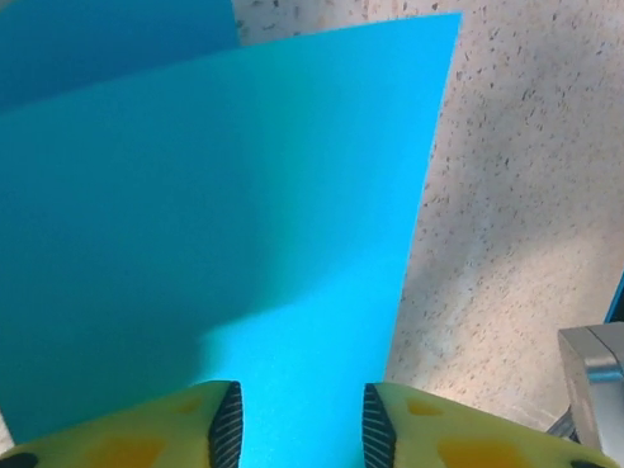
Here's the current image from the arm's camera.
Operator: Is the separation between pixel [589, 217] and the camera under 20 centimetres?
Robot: Nope.
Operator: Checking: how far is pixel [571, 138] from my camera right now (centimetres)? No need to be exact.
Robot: Seen from the camera, pixel [571, 138] lies at a depth of 29 centimetres.
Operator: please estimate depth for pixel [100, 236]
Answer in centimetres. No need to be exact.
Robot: From the viewpoint of this photo, pixel [100, 236] is 9 centimetres away.
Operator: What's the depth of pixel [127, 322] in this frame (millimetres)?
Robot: Looking through the camera, pixel [127, 322] is about 105 millimetres away.
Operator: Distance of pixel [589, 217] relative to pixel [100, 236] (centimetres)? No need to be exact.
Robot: distance from pixel [100, 236] to pixel [589, 217] is roughly 38 centimetres
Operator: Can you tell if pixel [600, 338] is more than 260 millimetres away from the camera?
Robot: Nope.
